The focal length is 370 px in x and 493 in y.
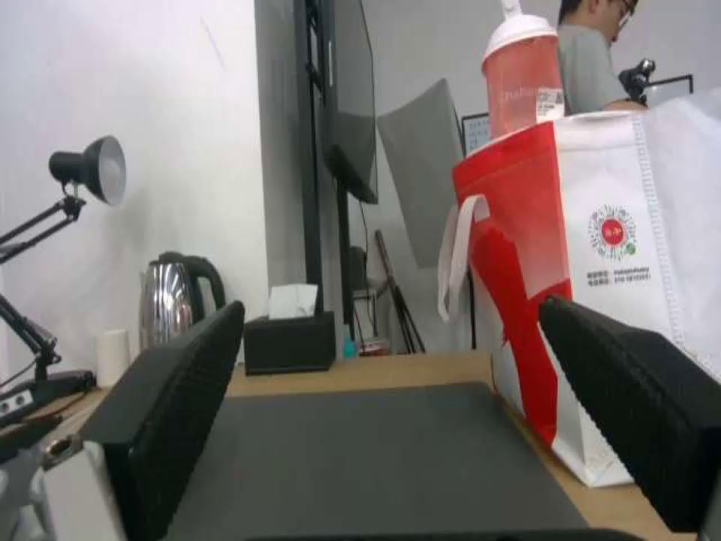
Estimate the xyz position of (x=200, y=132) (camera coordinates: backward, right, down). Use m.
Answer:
(-0.983, -0.442, -0.293)

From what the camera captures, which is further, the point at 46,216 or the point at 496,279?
the point at 46,216

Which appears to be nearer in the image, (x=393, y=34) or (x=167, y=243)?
(x=167, y=243)

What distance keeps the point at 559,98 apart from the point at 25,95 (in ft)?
4.546

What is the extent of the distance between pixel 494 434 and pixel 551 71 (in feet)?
1.137

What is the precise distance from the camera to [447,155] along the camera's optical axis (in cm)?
167.2

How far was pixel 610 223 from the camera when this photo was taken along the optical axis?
37.2 centimetres

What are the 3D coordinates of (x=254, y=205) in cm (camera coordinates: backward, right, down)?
(-96.8, -29.0, -14.2)

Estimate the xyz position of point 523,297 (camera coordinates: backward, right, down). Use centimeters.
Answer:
(-41.4, 18.0, 1.7)

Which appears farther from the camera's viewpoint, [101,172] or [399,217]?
[399,217]

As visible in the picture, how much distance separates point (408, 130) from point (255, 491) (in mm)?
1619

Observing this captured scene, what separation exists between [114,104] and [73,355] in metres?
0.555

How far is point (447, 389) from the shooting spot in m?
0.660

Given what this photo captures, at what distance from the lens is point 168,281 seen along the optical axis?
2.840 ft

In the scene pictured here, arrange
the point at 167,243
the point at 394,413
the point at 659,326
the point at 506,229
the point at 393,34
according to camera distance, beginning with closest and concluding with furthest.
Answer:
1. the point at 659,326
2. the point at 506,229
3. the point at 394,413
4. the point at 167,243
5. the point at 393,34

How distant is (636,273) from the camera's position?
36.2 cm

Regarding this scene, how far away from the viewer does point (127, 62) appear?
1.006m

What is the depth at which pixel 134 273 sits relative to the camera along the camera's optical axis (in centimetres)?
102.6

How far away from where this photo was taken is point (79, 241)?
104.7 cm

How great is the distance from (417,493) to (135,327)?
96.1 centimetres

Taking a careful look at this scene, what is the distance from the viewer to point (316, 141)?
1.110 meters

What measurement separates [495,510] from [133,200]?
1074mm

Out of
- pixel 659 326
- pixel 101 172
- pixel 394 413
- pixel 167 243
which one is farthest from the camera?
pixel 167 243
